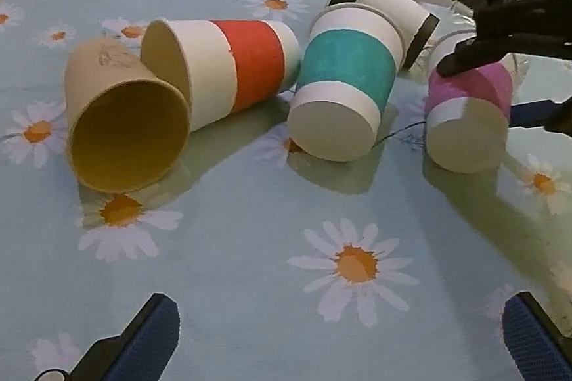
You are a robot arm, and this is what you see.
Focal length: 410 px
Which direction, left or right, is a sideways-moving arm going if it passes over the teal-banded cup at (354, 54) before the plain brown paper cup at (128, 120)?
left
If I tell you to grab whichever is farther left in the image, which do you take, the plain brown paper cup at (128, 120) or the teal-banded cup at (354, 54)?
the plain brown paper cup
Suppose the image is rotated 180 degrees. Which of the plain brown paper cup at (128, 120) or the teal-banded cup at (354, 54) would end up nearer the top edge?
the plain brown paper cup
